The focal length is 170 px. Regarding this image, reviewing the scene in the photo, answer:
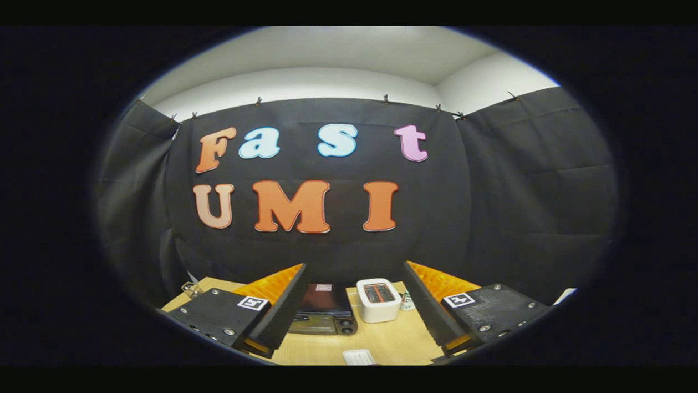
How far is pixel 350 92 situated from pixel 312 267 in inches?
49.67

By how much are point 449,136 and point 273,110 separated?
110.7 cm

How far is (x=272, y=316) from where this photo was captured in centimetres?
5.9

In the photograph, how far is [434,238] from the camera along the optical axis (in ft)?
2.57

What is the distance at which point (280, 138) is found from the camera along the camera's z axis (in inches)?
31.05

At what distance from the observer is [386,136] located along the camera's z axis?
821mm

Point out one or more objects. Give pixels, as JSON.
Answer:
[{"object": "black cloth booth wall", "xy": [494, 190]}, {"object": "light wooden table", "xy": [383, 340]}]

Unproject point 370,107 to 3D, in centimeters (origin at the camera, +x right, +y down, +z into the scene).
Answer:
(13.8, -52.4, 85.0)

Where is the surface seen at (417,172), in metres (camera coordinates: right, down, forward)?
(0.373, -0.127, 0.810)

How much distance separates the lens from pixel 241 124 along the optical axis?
0.77 m

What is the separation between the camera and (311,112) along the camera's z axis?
82.0 cm

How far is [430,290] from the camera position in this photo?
86mm

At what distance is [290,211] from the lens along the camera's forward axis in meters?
0.77

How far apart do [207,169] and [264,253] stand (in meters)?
0.68

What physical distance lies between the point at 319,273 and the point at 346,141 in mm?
684
